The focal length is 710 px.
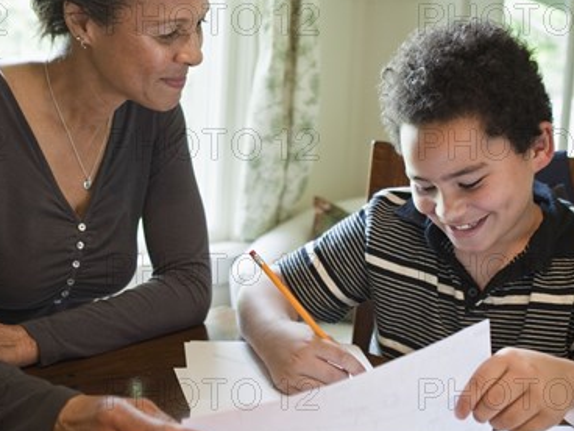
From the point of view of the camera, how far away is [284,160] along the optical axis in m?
2.54

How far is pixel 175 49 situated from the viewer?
3.55ft

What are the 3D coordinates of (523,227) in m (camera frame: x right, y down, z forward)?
(0.34, 0.02, 1.04)

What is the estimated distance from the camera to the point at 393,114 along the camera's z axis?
1.03 m

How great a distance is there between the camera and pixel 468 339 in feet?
2.23

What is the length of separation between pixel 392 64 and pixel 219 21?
5.21 feet

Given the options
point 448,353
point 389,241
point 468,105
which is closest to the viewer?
point 448,353

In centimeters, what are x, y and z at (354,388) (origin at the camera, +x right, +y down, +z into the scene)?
(6, 16, 66)

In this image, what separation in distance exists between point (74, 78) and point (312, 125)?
151cm

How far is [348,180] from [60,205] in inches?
84.6

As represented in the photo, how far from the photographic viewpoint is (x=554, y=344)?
1.00 metres

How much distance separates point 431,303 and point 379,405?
439mm

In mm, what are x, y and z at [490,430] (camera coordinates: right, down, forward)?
(212, 223, 755)

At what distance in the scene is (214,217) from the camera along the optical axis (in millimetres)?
2644

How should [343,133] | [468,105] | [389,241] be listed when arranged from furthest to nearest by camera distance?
1. [343,133]
2. [389,241]
3. [468,105]

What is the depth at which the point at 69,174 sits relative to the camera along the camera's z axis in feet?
3.69

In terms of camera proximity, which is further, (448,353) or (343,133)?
(343,133)

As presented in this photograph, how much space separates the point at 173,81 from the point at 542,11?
176cm

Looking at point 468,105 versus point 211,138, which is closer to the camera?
point 468,105

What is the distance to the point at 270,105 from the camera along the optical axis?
246 cm

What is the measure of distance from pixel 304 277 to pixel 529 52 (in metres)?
0.49

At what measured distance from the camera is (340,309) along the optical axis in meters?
1.20

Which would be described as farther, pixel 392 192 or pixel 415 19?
pixel 415 19
